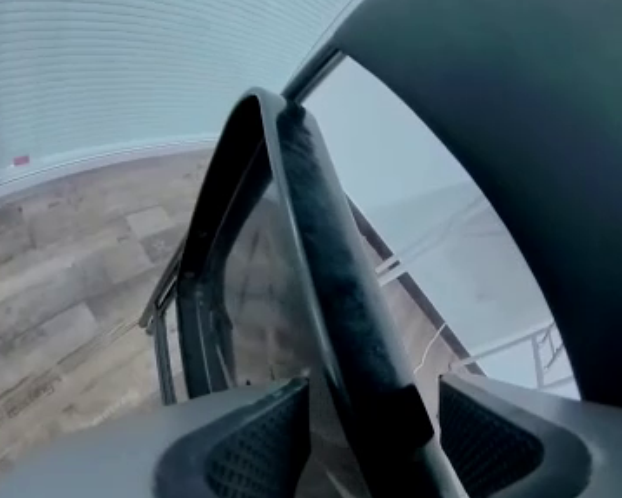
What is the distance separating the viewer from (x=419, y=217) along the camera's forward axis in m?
1.374

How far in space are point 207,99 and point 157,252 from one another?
2.022 ft

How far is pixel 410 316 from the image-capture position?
1.541 metres

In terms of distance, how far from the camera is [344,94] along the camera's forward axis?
133.2 centimetres

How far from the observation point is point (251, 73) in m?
0.989

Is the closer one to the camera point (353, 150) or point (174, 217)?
point (174, 217)

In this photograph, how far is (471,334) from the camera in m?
1.452

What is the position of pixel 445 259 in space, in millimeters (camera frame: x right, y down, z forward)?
(769, 60, 1373)

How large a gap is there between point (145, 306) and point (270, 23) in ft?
3.308

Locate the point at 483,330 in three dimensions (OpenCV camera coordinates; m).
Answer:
(1.077, 0.534, 1.383)

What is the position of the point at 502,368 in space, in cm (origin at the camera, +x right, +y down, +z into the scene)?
(130.1, 86.5, 141.2)

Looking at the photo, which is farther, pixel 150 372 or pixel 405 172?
pixel 405 172

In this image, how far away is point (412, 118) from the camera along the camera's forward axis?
115.2 centimetres

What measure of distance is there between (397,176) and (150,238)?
116.8cm

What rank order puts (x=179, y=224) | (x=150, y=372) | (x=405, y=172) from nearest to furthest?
1. (x=150, y=372)
2. (x=179, y=224)
3. (x=405, y=172)

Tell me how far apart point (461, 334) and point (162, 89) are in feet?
6.579

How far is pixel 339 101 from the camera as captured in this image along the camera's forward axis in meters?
1.371

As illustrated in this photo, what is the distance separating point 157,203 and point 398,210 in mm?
1174

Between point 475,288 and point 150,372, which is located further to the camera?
point 475,288

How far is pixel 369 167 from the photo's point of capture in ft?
4.704

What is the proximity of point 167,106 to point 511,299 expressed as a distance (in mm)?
1871

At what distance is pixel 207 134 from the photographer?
3.835 feet

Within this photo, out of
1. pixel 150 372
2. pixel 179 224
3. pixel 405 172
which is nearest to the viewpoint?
pixel 150 372
